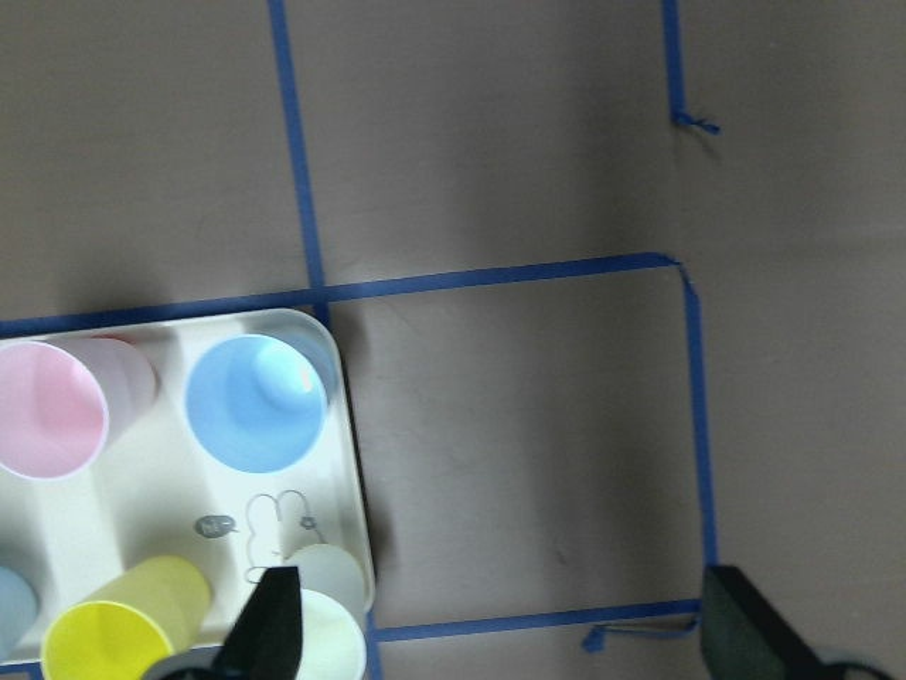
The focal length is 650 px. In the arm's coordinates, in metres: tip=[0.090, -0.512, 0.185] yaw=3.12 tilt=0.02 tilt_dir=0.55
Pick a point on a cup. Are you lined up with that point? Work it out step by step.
Cup: pixel (71, 390)
Going straight down, the gripper lands at: (483, 402)
Error right in the image ≈ -0.233 m
Error up in the image ≈ 0.010 m
Image right, in the arm's axes = (cos(yaw), sin(yaw)) = (cos(3.12), sin(3.12)) = (-1.000, 0.022)
Image up, in the arm's axes = (-sin(yaw), cos(yaw)) = (-0.022, -1.000)
Move = error right × image right + error up × image up = -0.233 × (-1.000, 0.022) + 0.010 × (-0.022, -1.000) = (0.233, -0.015) m
New position = tip + move = (0.090, -0.512) + (0.233, -0.015) = (0.323, -0.527) m
Length of the move = √(0.233² + (-0.015)²) = 0.233 m
Lined up (within 0.02 m)? 0.233 ≥ 0.02, so no
